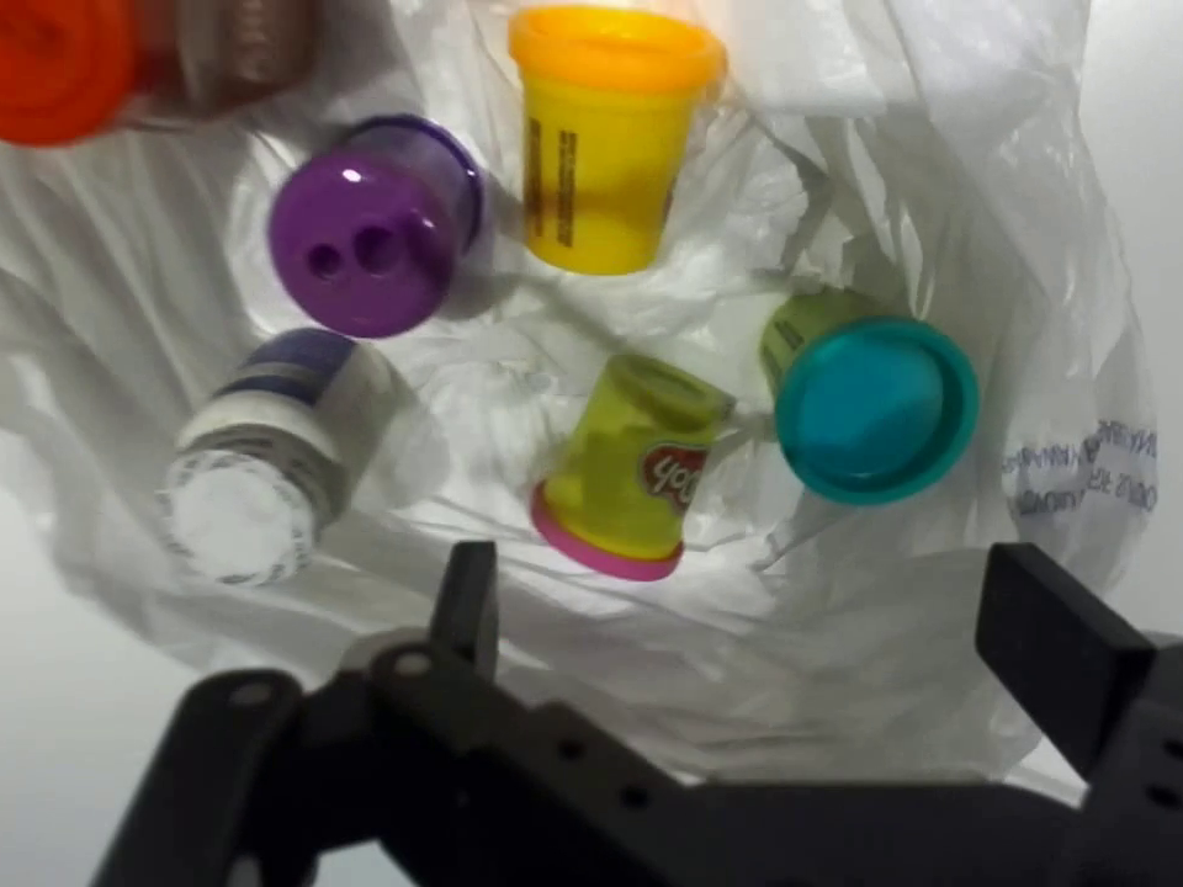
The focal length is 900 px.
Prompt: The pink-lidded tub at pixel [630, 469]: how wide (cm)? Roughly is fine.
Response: Roughly 4 cm

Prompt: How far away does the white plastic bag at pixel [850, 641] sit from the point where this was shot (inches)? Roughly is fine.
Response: Roughly 12 in

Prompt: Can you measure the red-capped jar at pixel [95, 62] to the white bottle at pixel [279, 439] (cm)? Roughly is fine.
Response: Roughly 10 cm

